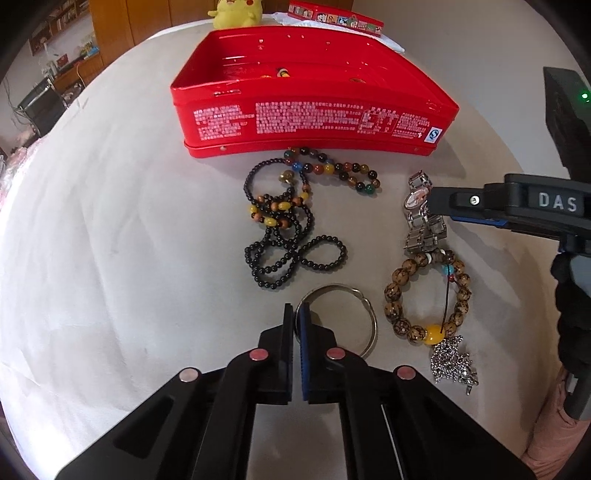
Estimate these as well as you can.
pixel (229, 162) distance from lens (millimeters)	166
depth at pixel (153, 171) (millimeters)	157
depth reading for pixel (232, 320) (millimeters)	121
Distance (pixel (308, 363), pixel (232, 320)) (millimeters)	61
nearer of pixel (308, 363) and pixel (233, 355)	pixel (308, 363)
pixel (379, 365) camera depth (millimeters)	118
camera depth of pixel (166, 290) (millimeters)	123
